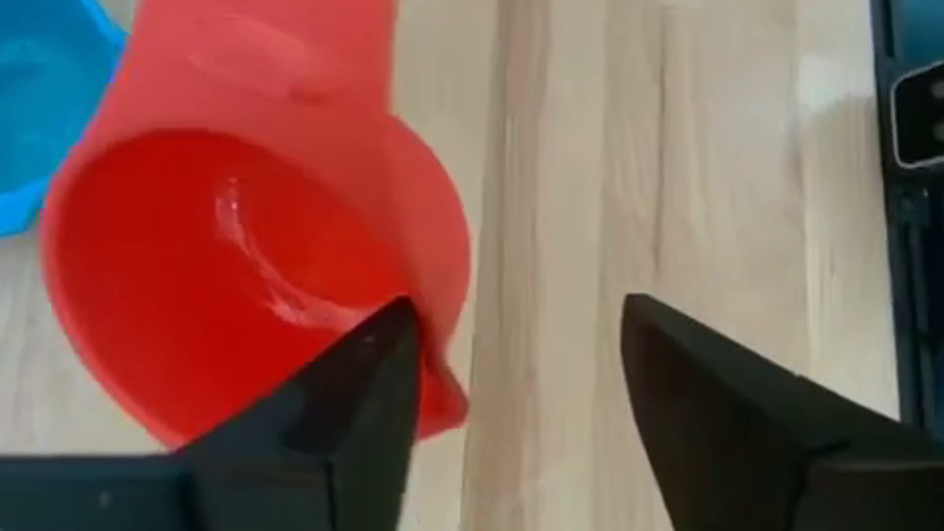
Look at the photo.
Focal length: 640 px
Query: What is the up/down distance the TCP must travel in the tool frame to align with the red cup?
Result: 1.3 centimetres up
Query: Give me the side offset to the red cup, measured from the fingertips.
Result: 5.3 centimetres to the left
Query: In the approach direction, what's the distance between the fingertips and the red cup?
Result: 2.5 centimetres
